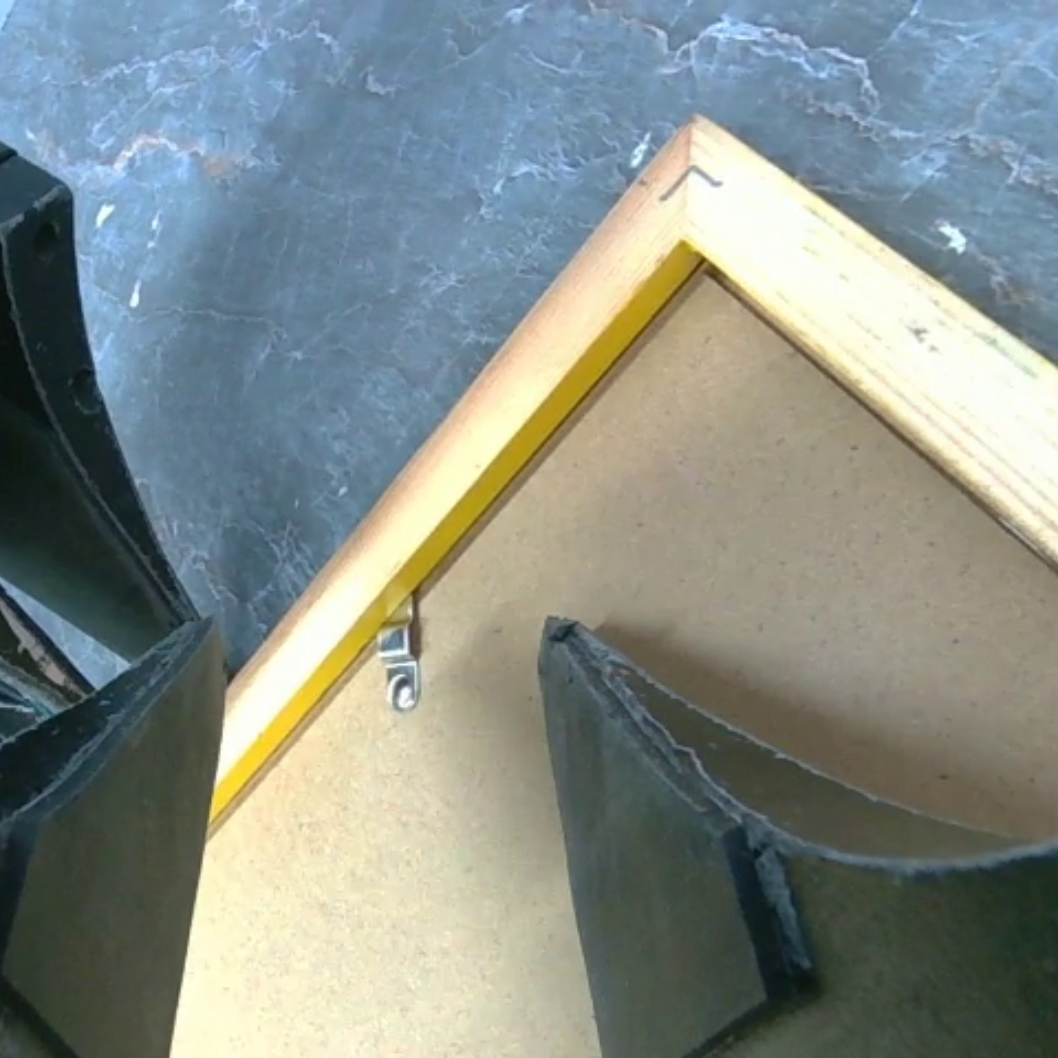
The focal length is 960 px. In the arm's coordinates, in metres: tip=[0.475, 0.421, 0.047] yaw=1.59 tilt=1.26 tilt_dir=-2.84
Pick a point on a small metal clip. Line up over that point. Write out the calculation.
Small metal clip: pixel (402, 662)
Going straight down, the gripper lands at: (482, 657)
Gap right in the image ≈ -0.018 m
Gap up in the image ≈ 0.000 m
Image right, in the arm's axes = (cos(yaw), sin(yaw)) = (cos(1.59), sin(1.59)) = (-0.019, 1.000)
Image up, in the arm's axes = (-sin(yaw), cos(yaw)) = (-1.000, -0.019)
Move = gap right × image right + gap up × image up = -0.018 × (-0.019, 1.000) + 0.000 × (-1.000, -0.019) = (0.000, -0.018) m
New position = tip + move = (0.475, 0.421) + (0.000, -0.018) = (0.475, 0.403) m
Distance to move = √(0.000² + (-0.018)²) = 0.018 m
Already lined up (within 0.02 m)? 0.018 < 0.02, so yes
